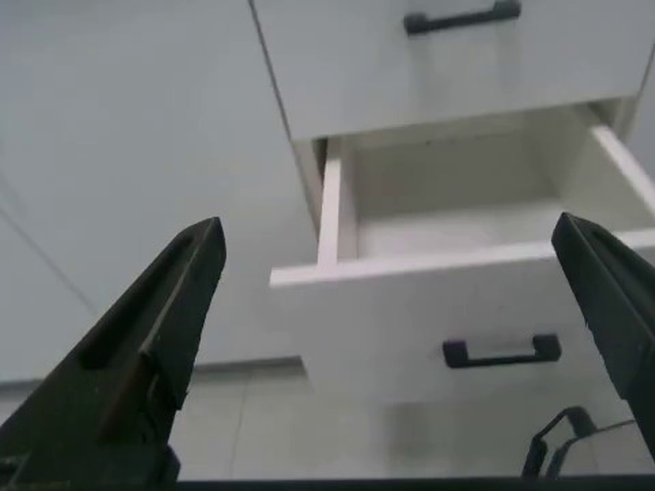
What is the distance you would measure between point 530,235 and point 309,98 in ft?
1.070

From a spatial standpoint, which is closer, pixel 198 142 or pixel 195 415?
pixel 198 142

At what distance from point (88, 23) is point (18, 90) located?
0.375 ft

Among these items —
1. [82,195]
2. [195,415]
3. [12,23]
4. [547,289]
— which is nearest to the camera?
[547,289]

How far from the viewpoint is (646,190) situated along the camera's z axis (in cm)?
38.6

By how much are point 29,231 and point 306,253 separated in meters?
0.358

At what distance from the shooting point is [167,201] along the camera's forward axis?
556 millimetres

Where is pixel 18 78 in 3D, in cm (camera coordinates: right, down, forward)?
(-30.4, -16.5, 46.2)

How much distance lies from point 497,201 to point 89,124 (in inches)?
19.94

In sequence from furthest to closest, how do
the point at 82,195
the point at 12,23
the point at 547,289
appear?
1. the point at 82,195
2. the point at 12,23
3. the point at 547,289

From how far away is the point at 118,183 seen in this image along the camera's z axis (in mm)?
542

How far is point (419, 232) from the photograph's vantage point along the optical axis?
0.594 m

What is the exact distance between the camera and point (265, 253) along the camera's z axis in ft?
1.982

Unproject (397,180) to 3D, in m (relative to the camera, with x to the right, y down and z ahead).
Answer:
(0.106, -0.098, 0.674)

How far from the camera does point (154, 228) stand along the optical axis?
1.919ft

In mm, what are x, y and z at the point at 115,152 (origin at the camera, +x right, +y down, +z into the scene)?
(-235, -104, 513)

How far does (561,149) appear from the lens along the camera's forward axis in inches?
22.03

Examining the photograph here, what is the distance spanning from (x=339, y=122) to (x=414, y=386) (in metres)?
0.282

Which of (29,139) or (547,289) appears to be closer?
(547,289)

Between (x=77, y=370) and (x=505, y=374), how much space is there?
1.351ft

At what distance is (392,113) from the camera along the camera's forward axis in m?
0.461

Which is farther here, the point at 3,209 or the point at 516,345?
the point at 3,209

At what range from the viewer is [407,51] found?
0.420m
